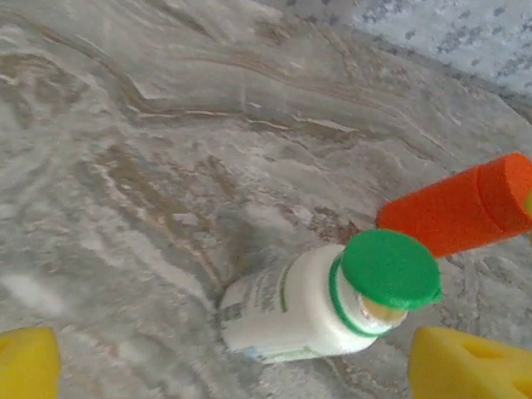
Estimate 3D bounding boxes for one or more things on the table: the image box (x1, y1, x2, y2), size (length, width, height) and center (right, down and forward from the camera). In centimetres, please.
- white bottle: [219, 230, 441, 363], [4.7, 3.4, 12.6], [1.9, 5.1, 23.7] cm

